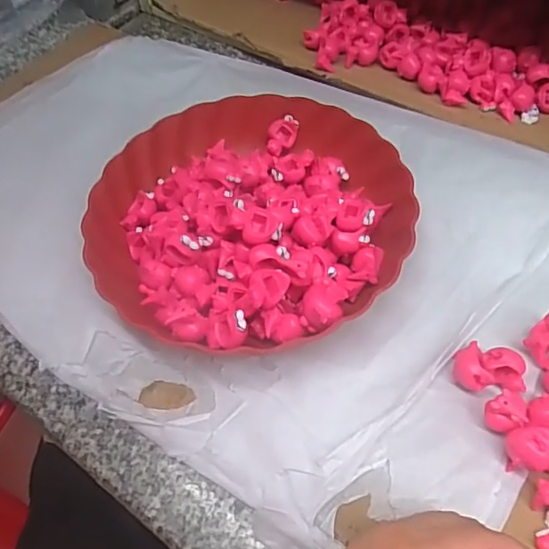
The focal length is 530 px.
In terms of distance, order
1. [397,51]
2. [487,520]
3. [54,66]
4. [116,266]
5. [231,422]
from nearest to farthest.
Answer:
[487,520]
[231,422]
[116,266]
[397,51]
[54,66]

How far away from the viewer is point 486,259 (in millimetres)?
395

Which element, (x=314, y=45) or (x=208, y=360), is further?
(x=314, y=45)

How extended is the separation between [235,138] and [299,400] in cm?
24.9

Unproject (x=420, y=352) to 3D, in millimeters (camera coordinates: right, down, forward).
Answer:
(100, 53, 363)

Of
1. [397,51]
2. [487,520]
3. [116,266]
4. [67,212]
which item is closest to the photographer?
[487,520]

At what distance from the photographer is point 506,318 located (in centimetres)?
37.2

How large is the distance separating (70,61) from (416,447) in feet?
1.748

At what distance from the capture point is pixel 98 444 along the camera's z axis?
357mm

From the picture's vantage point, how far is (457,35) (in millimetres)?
512

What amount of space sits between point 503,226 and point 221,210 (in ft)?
0.696

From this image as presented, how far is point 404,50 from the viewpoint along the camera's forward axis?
51.7 cm

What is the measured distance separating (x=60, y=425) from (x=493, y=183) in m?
0.368

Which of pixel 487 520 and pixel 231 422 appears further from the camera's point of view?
pixel 231 422

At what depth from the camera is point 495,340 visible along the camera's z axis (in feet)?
1.191

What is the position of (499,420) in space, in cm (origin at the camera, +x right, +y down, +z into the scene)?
(13.7, 8.9, 32.3)

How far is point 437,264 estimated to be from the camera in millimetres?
402

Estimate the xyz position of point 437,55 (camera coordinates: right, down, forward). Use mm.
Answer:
(158, -212, 515)

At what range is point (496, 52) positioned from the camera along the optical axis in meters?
0.495

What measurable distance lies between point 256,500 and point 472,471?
0.134m

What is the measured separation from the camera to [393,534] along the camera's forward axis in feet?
0.854

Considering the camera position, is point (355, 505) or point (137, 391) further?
point (137, 391)

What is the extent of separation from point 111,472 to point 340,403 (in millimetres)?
156
